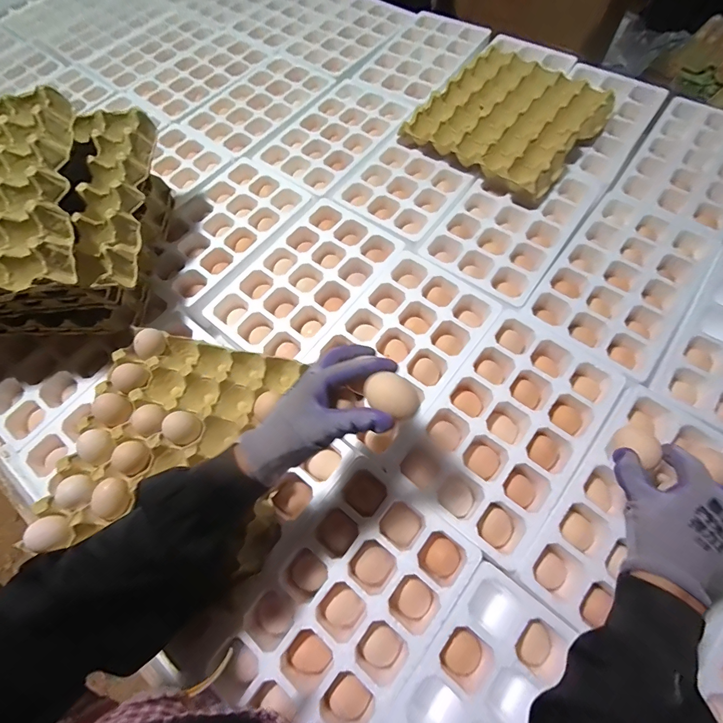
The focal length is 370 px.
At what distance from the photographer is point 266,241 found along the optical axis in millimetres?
632

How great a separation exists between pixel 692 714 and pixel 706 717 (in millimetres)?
13

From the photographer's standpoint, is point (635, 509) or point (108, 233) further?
point (108, 233)

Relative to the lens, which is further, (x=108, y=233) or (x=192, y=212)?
(x=192, y=212)

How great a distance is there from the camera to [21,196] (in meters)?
0.464

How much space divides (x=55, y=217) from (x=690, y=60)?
2.492 metres

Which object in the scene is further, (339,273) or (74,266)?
(339,273)

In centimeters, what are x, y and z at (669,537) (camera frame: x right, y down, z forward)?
(25.7, 14.7, 30.7)

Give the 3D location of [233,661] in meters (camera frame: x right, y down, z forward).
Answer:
(-0.139, 0.327, 0.400)

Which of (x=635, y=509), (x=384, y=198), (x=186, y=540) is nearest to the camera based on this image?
(x=186, y=540)

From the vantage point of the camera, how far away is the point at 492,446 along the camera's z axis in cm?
49.1

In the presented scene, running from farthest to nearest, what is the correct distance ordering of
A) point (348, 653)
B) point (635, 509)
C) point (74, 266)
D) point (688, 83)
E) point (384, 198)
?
point (688, 83), point (384, 198), point (74, 266), point (348, 653), point (635, 509)

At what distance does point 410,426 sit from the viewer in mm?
486

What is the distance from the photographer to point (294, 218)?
652 millimetres

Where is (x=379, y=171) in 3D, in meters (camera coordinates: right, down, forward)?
(0.035, -0.360, 0.699)

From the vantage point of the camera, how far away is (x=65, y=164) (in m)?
0.501

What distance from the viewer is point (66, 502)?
445 mm

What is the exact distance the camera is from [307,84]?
826 mm

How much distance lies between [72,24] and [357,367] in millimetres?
1424

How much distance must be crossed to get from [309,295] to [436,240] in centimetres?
23.2

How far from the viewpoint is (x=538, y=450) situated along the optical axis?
0.488 meters

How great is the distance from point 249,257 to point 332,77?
1.683ft

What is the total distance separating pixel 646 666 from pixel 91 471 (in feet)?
1.906
